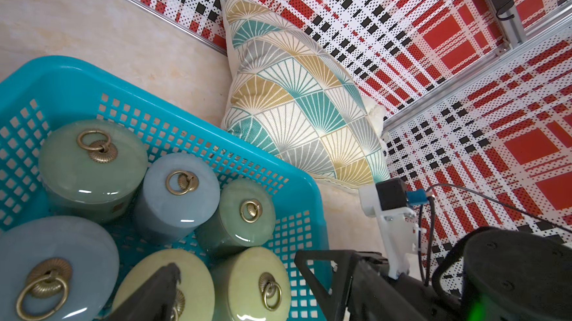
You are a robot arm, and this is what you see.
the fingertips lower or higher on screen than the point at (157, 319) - Higher.
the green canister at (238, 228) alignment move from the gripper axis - Left 1.0 inches, down 3.7 inches.
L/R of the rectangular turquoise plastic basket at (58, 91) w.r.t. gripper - Left.
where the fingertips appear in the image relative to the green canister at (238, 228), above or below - Below.
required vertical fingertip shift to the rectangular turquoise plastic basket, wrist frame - Up 1.7 inches.
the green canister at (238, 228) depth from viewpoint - 9.6 inches.
